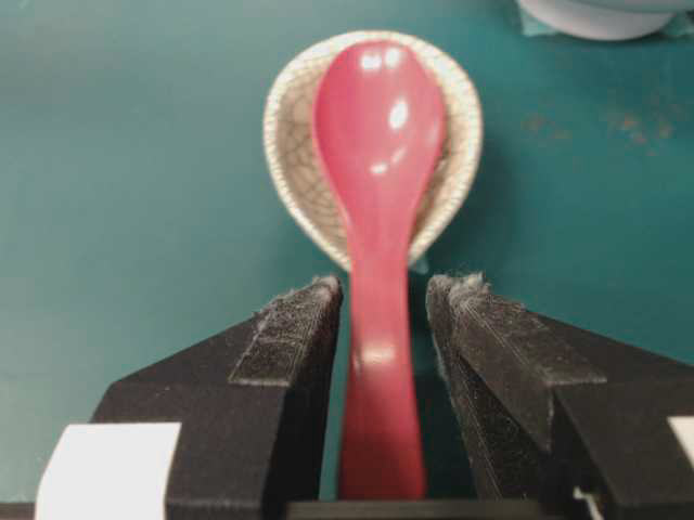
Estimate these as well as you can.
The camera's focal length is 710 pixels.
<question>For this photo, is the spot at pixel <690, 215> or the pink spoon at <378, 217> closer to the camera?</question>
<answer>pink spoon at <378, 217></answer>
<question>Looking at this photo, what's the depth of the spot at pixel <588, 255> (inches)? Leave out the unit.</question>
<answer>8.2</answer>
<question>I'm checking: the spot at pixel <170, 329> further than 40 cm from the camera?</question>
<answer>no</answer>
